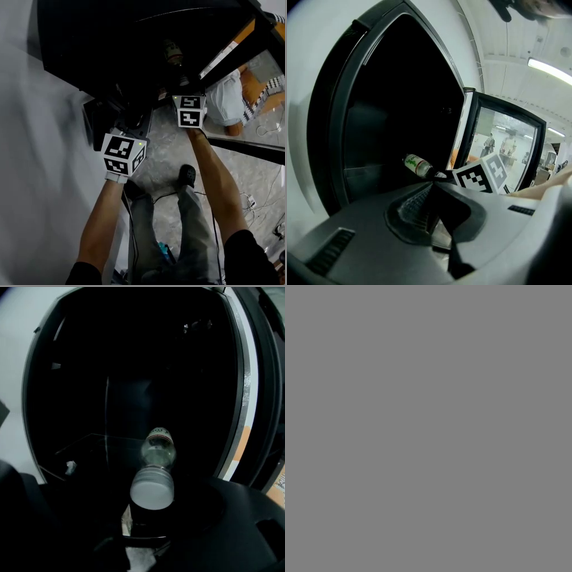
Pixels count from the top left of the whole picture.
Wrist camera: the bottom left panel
How far does the surface at <139, 414> lie from the point of view of this shot?

~357 mm

How far does the surface at <157, 501> lie from the point of view of this shot?

~65 mm

How far does the surface at <141, 395> lie from the point of view of this shot?

~338 mm

How far does the surface at <137, 384> lie from the point of view of this shot?

~332 mm

How far does the surface at <105, 407> lie from the point of view of this shot?

~380 mm

How far does the surface at <141, 399> lie from the point of view of this shot?

~342 mm

I'm wondering how far the surface at <141, 399> is from the surface at <157, 501>.

~334 mm

I'd like the distance from the camera to the surface at <105, 432>.

~400 mm

